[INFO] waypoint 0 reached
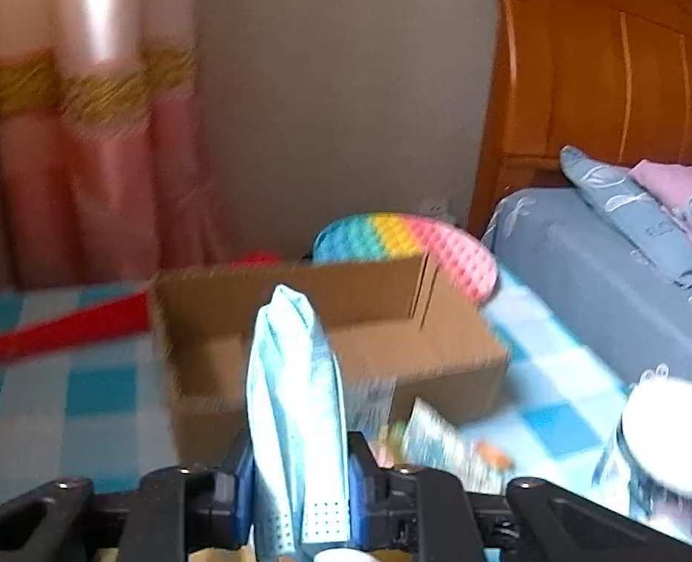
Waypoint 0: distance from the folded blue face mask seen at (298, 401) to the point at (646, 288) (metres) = 0.90
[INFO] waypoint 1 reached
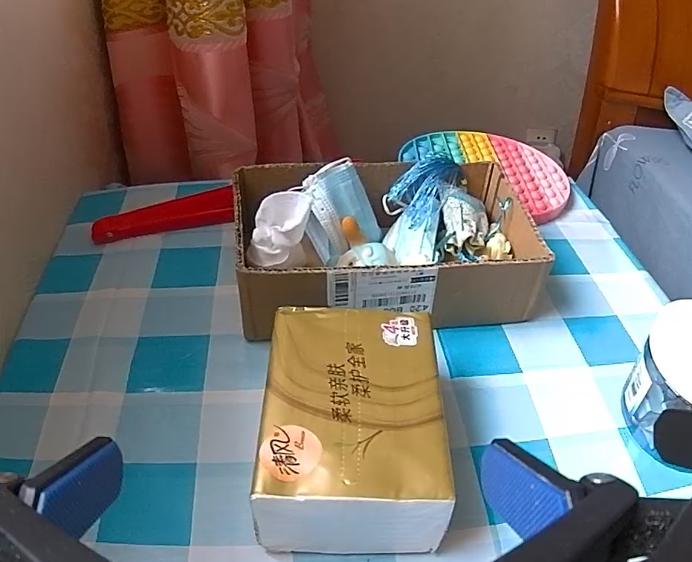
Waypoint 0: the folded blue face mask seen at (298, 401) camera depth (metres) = 0.14
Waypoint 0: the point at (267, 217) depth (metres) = 1.26
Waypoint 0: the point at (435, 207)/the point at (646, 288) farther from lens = point at (435, 207)
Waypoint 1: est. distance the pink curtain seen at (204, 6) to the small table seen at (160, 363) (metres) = 0.37
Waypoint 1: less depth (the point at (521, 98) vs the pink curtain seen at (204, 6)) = pink curtain seen at (204, 6)
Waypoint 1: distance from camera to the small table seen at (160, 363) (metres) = 0.38
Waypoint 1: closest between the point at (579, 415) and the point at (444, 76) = point at (579, 415)
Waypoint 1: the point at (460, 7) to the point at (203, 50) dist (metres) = 0.78
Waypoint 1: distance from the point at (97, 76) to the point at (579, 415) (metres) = 0.63
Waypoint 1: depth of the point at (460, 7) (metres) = 1.11
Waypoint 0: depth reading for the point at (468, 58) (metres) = 1.21
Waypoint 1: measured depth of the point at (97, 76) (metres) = 0.60
